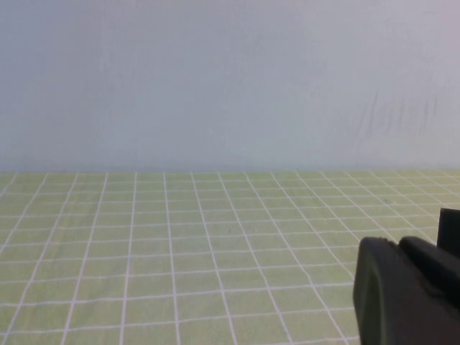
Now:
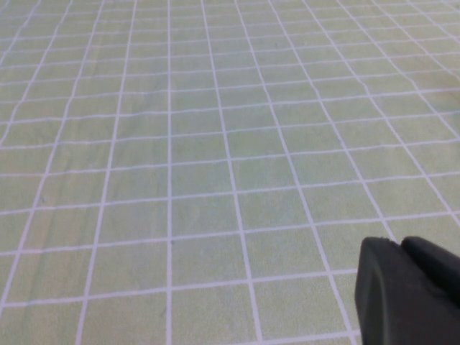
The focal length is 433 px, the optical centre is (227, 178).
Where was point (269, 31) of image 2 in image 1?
[224, 217]
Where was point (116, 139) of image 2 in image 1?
[69, 329]
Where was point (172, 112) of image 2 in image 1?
[127, 299]
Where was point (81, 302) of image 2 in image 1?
out of view
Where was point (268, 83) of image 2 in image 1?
[221, 269]
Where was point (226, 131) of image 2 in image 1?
[179, 321]
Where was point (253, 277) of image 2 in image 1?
out of view
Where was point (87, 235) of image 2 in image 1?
out of view
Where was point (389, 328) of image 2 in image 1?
on the gripper
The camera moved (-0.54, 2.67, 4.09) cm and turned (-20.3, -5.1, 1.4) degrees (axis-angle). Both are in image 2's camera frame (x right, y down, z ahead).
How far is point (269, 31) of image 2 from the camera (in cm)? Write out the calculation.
Match in image 1: (224, 217)
Lens distortion: small
Without the rotation = (224, 217) rotated by (20.3, 5.1, -1.4) degrees = (263, 60)
Shift in y = 60 - 31 = 29 px
Pixels from centre = 60 - 178 = -118 px
Depth = (focal length × move down - pixels from centre × move ahead) / shift = (433 × 2.67 - (-118) × 4.09) / 29 = (1156.11 - (-482.62)) / 29 = 1638.73 / 29 = 56.5 cm
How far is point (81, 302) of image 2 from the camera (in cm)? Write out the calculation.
Match in image 1: out of view, so can't triangulate
Depth ≈ 26.4 cm
